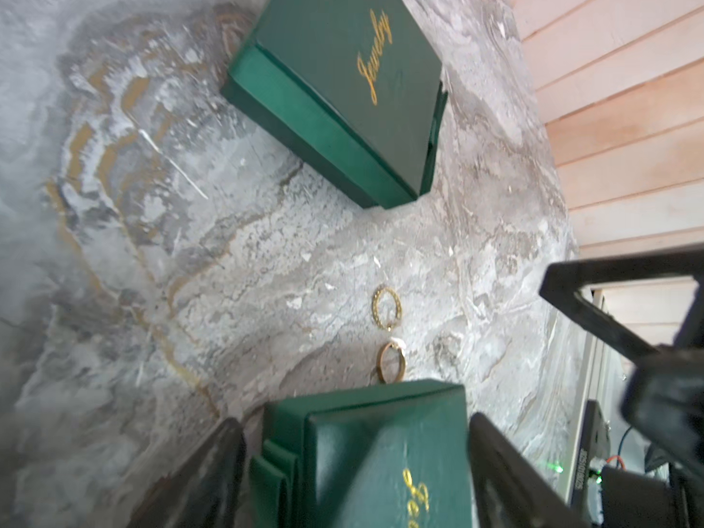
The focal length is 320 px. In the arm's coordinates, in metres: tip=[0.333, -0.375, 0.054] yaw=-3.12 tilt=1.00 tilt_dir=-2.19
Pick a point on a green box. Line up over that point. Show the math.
Green box: at (366, 456)
Going straight down, the gripper lands at: (355, 429)
Offset right in the picture ≈ 0.004 m
Offset up in the picture ≈ -0.007 m
Picture right, in the arm's axes = (cos(yaw), sin(yaw)) = (cos(-3.12), sin(-3.12)) = (-1.000, -0.022)
Picture up, in the arm's axes = (-sin(yaw), cos(yaw)) = (0.022, -1.000)
Move = offset right * picture right + offset up * picture up = 0.004 * (-1.000, -0.022) + (-0.007) * (0.022, -1.000) = (-0.004, 0.007) m
New position = tip + move = (0.333, -0.375) + (-0.004, 0.007) = (0.329, -0.368) m
Length of the move = sqrt((-0.004)^2 + 0.007^2) = 0.008 m
Lined up to begin with (within 0.02 m)? 0.008 < 0.02, so yes
